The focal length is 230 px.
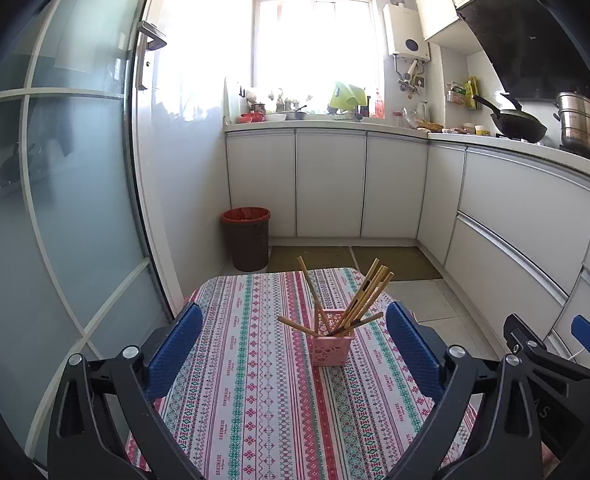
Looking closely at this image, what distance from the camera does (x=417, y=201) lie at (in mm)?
1291

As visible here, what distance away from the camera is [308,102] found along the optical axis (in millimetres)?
1611

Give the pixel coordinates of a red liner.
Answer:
(247, 214)

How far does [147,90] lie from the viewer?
0.354 meters

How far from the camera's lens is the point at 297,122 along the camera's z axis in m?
1.132

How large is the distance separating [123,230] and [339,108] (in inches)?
60.49

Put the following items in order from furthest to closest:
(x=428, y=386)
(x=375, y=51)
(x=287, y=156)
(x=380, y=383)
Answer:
(x=375, y=51), (x=287, y=156), (x=380, y=383), (x=428, y=386)

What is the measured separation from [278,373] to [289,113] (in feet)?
5.025

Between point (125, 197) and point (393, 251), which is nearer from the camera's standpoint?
point (125, 197)

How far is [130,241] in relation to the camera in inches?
15.41

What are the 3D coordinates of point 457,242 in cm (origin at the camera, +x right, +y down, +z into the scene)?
(79.9, 0.9, 91.9)

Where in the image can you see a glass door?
(73, 203)

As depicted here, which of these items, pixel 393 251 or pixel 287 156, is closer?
pixel 287 156

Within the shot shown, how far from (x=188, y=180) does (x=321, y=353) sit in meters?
0.766

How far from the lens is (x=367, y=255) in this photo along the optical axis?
1.367 m

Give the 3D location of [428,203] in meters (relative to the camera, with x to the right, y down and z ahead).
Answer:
(0.813, -0.221, 1.211)

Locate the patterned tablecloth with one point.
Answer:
(258, 389)

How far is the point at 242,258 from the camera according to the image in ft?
3.952

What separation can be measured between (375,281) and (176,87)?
2.788ft

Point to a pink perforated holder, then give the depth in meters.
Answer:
(331, 346), 0.381 meters

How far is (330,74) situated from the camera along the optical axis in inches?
59.15
